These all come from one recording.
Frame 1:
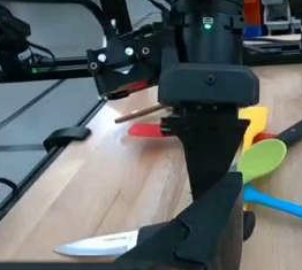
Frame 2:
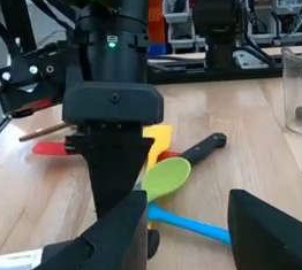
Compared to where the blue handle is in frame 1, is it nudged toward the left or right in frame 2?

left

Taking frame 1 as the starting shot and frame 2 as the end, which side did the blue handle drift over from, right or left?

right

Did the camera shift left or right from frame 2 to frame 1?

left

